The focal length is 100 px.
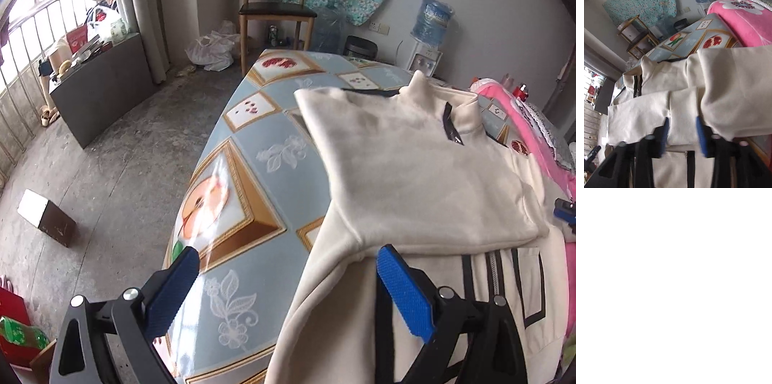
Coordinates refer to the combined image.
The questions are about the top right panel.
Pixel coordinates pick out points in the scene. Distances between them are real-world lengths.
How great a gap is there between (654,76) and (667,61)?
0.221ft

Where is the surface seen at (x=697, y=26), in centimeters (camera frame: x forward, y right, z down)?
(34.5, 8.3, -31.1)

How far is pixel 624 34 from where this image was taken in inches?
48.32

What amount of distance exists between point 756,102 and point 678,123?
153mm

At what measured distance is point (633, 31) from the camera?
1.330 meters

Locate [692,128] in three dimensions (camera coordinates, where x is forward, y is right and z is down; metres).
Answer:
(0.165, 0.027, 0.064)

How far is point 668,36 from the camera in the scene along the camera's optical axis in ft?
4.946

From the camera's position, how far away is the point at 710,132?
0.264 feet

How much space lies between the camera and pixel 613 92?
528 millimetres

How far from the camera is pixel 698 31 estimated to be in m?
0.318

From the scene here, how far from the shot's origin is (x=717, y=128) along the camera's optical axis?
132 mm

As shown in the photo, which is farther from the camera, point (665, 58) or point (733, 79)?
point (665, 58)

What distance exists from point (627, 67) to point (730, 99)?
5.649ft

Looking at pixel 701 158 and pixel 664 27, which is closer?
pixel 701 158

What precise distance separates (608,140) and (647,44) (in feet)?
5.825

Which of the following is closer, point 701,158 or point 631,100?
point 701,158

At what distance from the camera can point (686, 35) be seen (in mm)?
358
